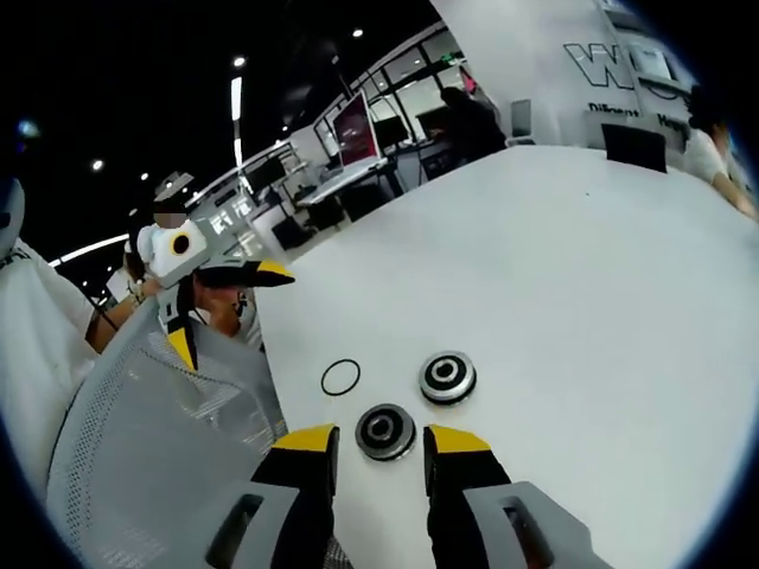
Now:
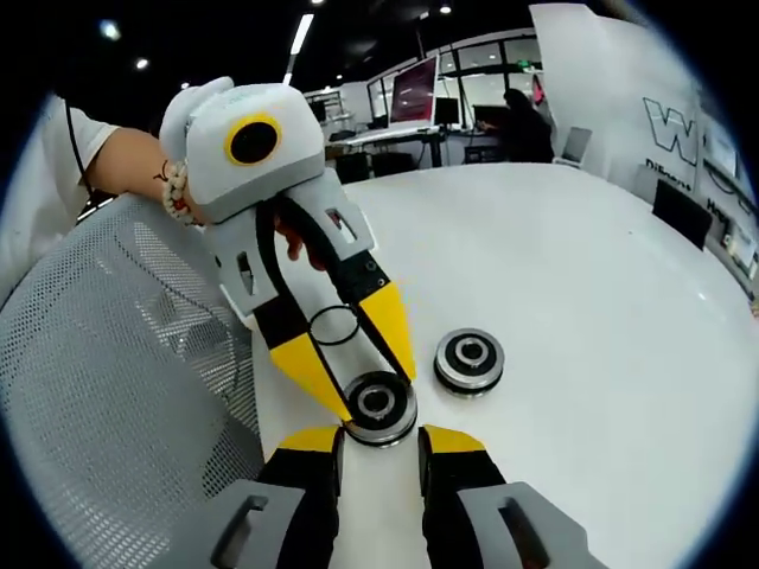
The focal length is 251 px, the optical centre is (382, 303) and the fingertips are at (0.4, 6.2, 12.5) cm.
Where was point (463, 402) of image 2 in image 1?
[452, 410]
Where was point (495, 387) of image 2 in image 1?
[474, 389]
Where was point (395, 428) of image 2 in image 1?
[397, 444]
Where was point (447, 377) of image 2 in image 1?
[431, 396]
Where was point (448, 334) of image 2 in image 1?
[426, 361]
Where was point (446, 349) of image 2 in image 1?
[425, 374]
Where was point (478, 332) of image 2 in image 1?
[448, 353]
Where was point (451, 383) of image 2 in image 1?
[435, 399]
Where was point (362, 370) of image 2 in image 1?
[366, 407]
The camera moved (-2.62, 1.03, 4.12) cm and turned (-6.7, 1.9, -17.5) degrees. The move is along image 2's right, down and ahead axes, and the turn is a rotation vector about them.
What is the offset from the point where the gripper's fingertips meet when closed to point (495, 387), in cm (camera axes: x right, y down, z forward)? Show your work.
In image 1: (474, 389)
Lens distortion: too large to triangulate
Estimated depth ≈ 13.8 cm
Right of the camera ≈ 7.0 cm
Down from the camera ≈ 5.2 cm
Offset = (right, down, depth) - fingertips = (7.0, 5.2, 13.8) - (0.4, 6.2, 12.5) = (6.6, -1.0, 1.3) cm
Between the fingers? no
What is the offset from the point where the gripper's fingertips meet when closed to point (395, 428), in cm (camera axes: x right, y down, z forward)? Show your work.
In image 1: (397, 444)
Lens distortion: too large to triangulate
Estimated depth ≈ 11.3 cm
Right of the camera ≈ 0.7 cm
Down from the camera ≈ 6.2 cm
Offset = (right, down, depth) - fingertips = (0.7, 6.2, 11.3) - (0.4, 6.2, 12.5) = (0.3, 0.0, -1.2) cm
Between the fingers? yes
